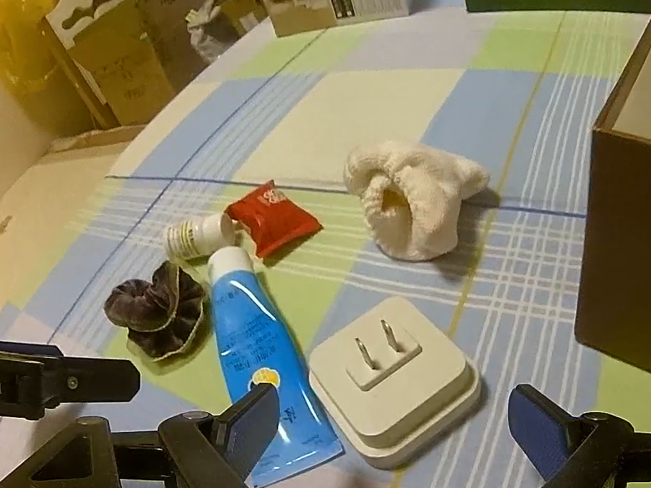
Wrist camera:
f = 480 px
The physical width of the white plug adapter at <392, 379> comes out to 6.1 cm.
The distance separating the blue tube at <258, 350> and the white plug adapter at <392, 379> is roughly 8.4 cm.
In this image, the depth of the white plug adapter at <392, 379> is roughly 19.5 cm.
